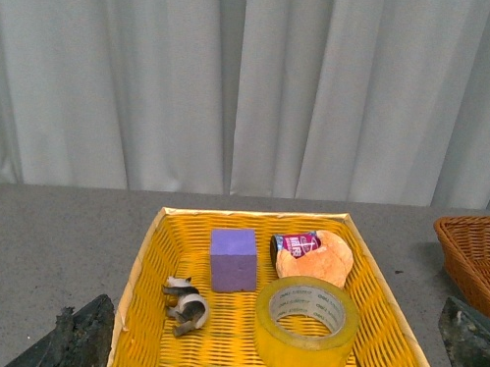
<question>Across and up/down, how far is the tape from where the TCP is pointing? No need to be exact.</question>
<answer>5 centimeters right, then 22 centimeters down</answer>
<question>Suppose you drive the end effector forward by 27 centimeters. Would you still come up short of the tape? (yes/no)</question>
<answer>no</answer>
